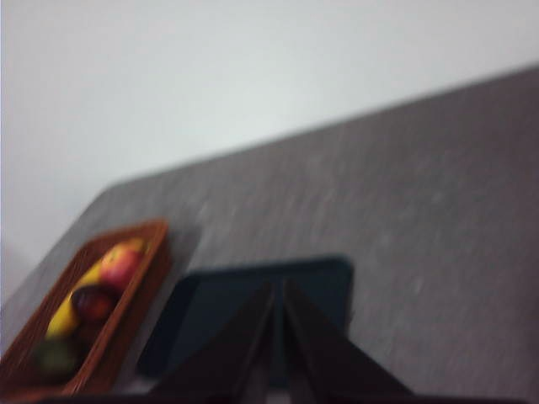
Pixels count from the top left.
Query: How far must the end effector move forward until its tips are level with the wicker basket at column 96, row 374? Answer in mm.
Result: About 244 mm
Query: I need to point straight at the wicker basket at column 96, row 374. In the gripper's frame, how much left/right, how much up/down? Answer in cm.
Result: Left by 21.4 cm, down by 28.5 cm
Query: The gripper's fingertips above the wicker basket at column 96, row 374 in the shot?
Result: Yes
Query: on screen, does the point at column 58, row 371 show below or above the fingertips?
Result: Below
